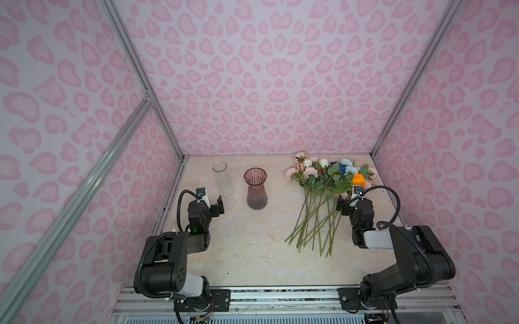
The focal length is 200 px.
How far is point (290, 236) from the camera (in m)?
0.906
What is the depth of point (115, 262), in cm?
75.3
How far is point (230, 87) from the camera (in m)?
0.955
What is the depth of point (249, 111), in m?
1.044
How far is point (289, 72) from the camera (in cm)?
90.6
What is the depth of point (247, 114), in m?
1.061
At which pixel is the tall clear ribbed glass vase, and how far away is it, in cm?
(219, 166), 92.1 cm
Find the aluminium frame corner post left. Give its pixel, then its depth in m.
(132, 55), 0.807 m
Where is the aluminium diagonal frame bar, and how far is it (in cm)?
(65, 216), 54.1 cm
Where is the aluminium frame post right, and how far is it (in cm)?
(391, 123), 106.6 cm
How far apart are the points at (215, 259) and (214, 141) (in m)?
0.654
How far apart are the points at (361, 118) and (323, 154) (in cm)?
29.3
